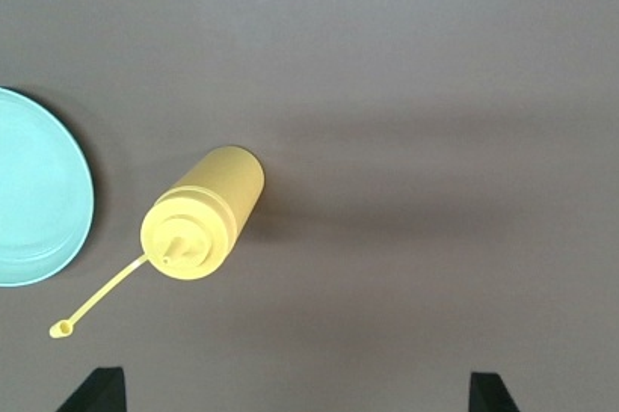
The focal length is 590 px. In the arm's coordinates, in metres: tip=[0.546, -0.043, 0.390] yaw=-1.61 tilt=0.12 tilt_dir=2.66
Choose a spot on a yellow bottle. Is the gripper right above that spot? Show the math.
Yellow bottle: pixel (204, 212)
Where the gripper would land: (347, 140)
Gap right in the picture: about -0.091 m
Gap up in the picture: about -0.020 m
Picture right, in the arm's axes = (cos(yaw), sin(yaw)) = (cos(-1.61), sin(-1.61)) = (-0.039, -0.999)
Picture up, in the arm's axes = (-sin(yaw), cos(yaw)) = (0.999, -0.039)
Move = gap right * picture right + gap up * picture up = -0.091 * (-0.039, -0.999) + (-0.020) * (0.999, -0.039) = (-0.016, 0.092) m
New position = tip + move = (0.546, -0.043) + (-0.016, 0.092) = (0.530, 0.049) m
Length of the move = sqrt((-0.016)^2 + 0.092^2) = 0.093 m
Lined up (within 0.02 m)? 0.093 >= 0.02, so no
